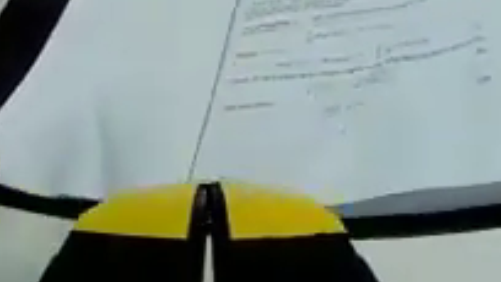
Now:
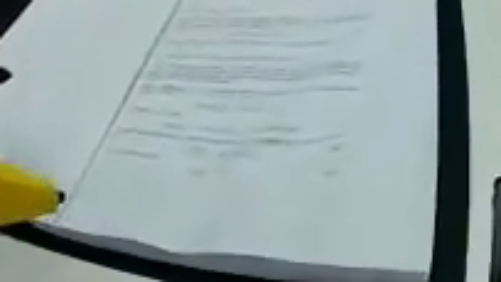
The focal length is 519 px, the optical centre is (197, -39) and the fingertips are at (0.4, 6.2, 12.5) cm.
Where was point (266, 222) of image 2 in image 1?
[425, 147]
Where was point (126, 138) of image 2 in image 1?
[238, 89]
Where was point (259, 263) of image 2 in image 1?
[427, 196]
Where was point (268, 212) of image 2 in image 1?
[425, 135]
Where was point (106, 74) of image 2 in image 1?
[197, 26]
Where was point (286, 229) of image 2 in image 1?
[449, 150]
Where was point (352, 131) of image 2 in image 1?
[490, 29]
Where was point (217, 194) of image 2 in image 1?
[360, 129]
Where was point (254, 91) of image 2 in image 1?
[367, 10]
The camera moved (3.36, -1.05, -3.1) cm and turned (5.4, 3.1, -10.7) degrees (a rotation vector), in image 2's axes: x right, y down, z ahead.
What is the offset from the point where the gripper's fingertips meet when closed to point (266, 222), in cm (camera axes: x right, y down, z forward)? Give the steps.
Same point in image 1: (425, 147)
Lens distortion: too large to triangulate
Depth by eye ≈ 20.8 cm
Right of the camera ≈ 3.1 cm
Down from the camera ≈ 11.6 cm
Offset = (right, down, depth) - fingertips = (3.1, 11.6, 20.8) - (0.4, 6.2, 12.5) = (2.7, 5.4, 8.3) cm
Between the fingers? no
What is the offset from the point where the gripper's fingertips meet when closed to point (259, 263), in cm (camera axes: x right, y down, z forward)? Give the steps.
Same point in image 1: (427, 196)
Lens distortion: too large to triangulate
Depth by eye ≈ 19.3 cm
Right of the camera ≈ 2.6 cm
Down from the camera ≈ 12.9 cm
Offset = (right, down, depth) - fingertips = (2.6, 12.9, 19.3) - (0.4, 6.2, 12.5) = (2.2, 6.7, 6.8) cm
Between the fingers? no
